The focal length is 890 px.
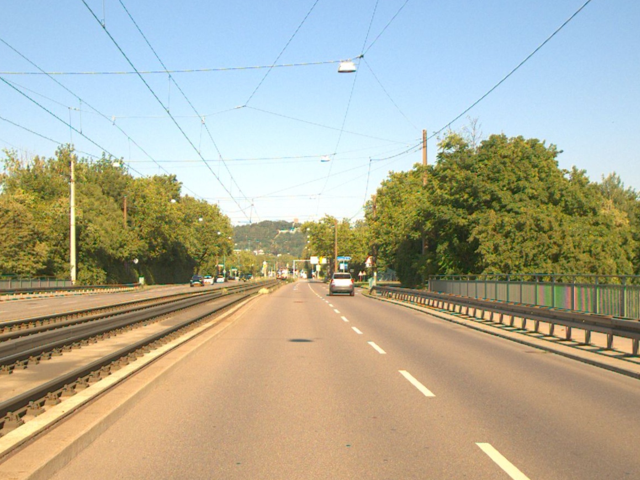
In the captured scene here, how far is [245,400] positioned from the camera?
10614 millimetres

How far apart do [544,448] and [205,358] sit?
332 inches

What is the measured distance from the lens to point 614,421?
9.45 metres

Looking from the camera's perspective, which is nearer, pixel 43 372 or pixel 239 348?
pixel 43 372

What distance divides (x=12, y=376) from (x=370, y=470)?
7.31m

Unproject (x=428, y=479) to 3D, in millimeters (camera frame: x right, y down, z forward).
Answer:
(817, 1726, 6708)

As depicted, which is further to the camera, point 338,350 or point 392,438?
point 338,350

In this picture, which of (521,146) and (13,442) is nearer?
(13,442)

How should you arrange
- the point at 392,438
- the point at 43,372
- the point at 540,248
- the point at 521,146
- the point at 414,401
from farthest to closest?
the point at 521,146 > the point at 540,248 > the point at 43,372 > the point at 414,401 > the point at 392,438

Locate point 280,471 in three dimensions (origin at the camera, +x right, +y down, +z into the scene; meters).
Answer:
(-0.31, 1.72, 6.91)

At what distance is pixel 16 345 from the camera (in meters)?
15.8

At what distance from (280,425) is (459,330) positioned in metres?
15.6

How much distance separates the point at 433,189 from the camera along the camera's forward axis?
6402cm

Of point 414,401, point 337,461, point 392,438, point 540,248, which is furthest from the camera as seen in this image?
point 540,248

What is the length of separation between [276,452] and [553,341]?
12.8m

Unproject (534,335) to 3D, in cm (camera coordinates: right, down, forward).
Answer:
(501, 213, 2085)

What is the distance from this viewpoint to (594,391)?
11831 mm

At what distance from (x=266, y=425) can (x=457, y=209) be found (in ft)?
169

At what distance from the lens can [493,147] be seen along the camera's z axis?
200 feet

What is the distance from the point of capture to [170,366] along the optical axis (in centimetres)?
1271

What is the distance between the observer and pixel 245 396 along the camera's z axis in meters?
10.8

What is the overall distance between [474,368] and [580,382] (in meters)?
2.11

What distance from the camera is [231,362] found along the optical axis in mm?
14649
